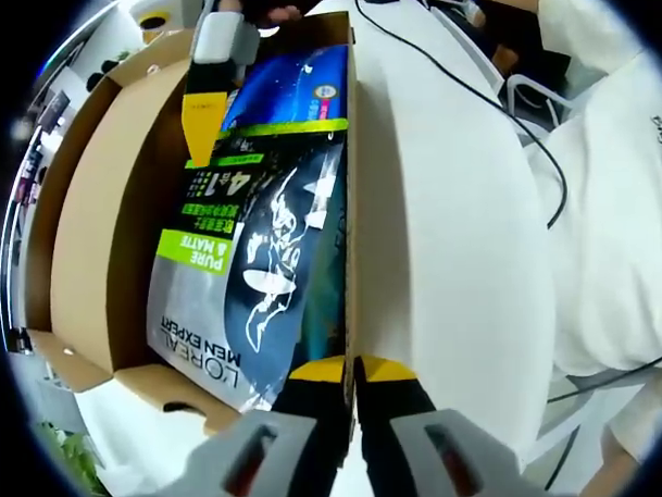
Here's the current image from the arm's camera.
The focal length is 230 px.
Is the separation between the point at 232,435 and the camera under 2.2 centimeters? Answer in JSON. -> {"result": false}
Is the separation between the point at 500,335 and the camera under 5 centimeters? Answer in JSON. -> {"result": false}
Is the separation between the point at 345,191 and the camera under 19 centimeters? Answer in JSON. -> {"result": true}
